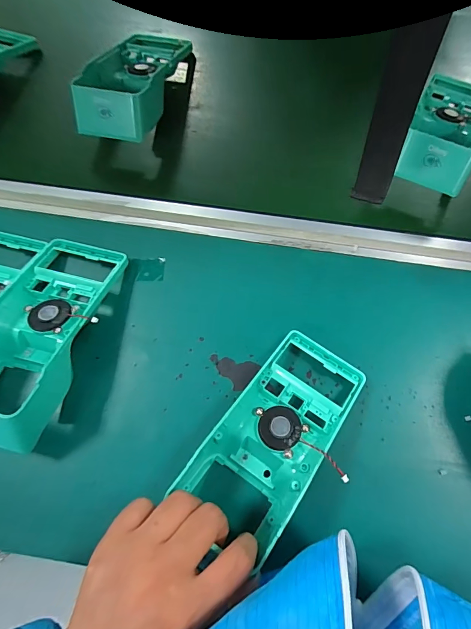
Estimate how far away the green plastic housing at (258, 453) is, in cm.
28.1
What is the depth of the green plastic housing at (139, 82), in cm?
41.3
